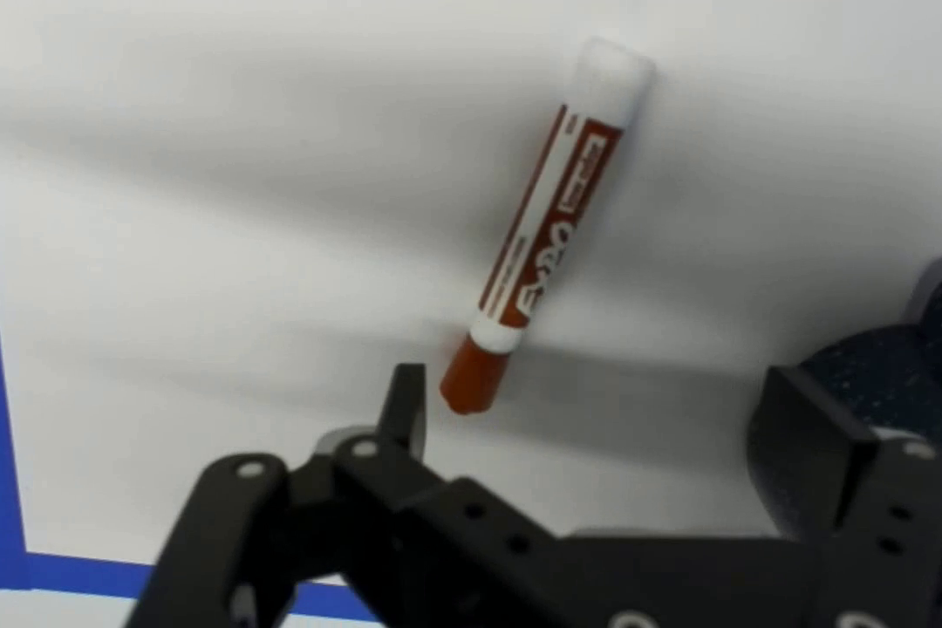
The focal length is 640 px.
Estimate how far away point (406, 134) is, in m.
0.177
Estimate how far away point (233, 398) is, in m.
0.221
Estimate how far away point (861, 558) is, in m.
0.081
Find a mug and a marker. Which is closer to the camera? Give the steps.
Mug: pixel (876, 366), depth ≈ 20.8 cm
Marker: pixel (549, 228), depth ≈ 17.7 cm
Compare the depths: 17.7 < 20.8
Answer: marker
